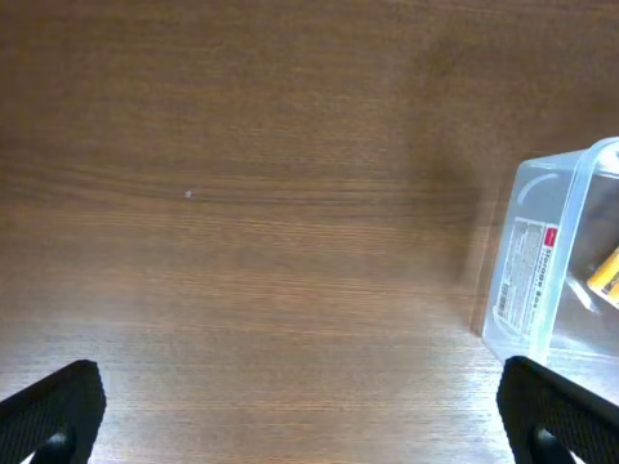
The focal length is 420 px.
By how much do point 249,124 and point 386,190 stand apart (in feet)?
0.407

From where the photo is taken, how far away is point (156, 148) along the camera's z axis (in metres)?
0.338

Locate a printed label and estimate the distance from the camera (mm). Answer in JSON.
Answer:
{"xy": [533, 263], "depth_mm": 289}

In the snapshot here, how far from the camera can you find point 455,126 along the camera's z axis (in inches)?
13.53

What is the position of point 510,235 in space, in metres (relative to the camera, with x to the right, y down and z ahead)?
(0.165, 0.003, 0.345)

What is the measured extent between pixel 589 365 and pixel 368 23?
35.4 centimetres

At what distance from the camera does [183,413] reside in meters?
0.368

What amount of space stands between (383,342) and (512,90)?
236mm

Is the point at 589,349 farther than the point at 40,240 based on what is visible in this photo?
Yes

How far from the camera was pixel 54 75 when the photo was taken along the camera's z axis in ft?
1.077

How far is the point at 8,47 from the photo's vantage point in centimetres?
32.4

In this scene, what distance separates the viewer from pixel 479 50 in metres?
0.337

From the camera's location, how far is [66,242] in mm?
345

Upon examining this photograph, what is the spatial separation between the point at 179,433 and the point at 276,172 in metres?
0.248

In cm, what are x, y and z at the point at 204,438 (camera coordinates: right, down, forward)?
(-9.4, 18.6, 37.2)

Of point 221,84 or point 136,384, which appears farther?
point 136,384

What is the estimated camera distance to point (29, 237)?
344mm
